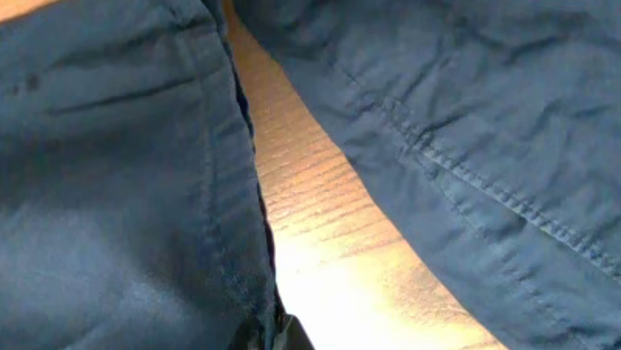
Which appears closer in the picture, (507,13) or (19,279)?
(507,13)

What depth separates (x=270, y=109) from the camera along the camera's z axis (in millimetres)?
274

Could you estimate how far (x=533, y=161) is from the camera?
0.252 meters

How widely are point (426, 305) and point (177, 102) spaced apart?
0.177 metres

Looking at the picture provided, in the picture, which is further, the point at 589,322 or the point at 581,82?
the point at 589,322

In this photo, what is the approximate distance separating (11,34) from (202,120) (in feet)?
0.395

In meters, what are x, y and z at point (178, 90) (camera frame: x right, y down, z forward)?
(-0.071, -0.045, 0.266)

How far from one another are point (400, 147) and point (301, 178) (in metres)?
0.055

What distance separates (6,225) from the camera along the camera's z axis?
264 mm

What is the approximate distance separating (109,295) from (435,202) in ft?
0.597

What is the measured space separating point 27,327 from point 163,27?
18.7 centimetres

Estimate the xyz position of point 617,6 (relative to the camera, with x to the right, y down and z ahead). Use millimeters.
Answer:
(133, -73, 230)

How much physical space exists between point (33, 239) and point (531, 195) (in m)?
0.262

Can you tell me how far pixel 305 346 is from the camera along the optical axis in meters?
0.079

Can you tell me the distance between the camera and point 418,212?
26.7cm

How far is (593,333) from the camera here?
0.268 meters

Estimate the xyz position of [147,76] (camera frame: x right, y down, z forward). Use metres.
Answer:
(-0.088, -0.053, 0.265)

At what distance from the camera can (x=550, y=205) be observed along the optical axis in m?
0.257

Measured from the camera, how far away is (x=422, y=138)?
0.259 m

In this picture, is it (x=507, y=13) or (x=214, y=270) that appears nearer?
(x=507, y=13)

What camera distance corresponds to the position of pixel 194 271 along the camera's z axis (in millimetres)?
267
